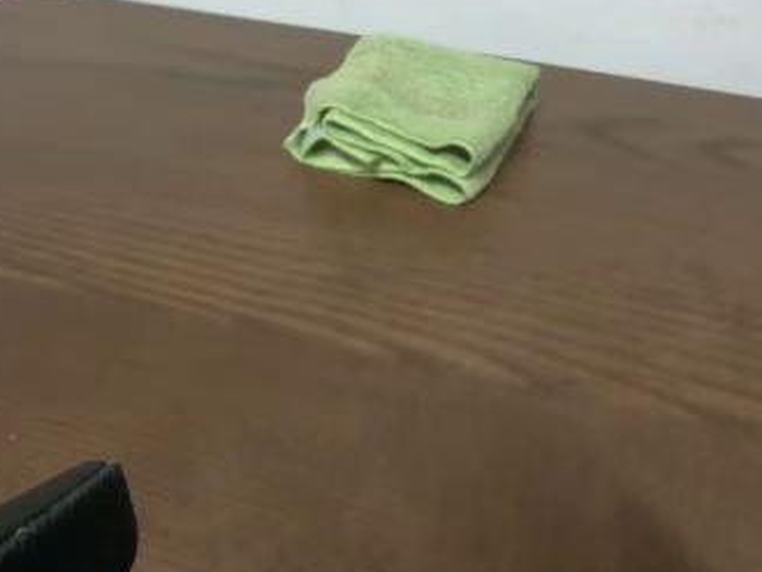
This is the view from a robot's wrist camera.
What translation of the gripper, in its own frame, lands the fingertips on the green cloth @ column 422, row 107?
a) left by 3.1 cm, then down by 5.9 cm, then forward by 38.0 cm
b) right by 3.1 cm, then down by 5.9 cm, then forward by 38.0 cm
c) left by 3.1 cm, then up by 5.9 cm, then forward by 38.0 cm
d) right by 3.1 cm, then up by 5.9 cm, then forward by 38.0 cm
a)
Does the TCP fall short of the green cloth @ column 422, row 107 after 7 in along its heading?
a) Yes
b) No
a)
